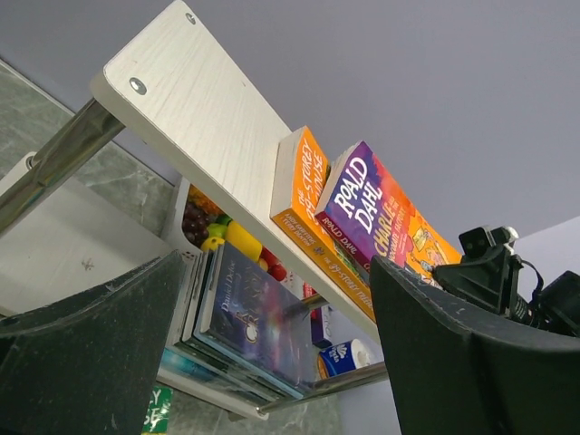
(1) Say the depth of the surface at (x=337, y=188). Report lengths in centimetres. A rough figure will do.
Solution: 33 cm.
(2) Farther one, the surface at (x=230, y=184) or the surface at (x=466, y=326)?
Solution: The surface at (x=230, y=184).
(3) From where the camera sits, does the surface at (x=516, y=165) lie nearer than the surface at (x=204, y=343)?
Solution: No.
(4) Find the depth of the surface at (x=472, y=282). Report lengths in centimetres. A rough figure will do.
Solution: 40 cm.
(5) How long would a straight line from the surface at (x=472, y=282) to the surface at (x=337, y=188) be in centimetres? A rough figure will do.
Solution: 20 cm.
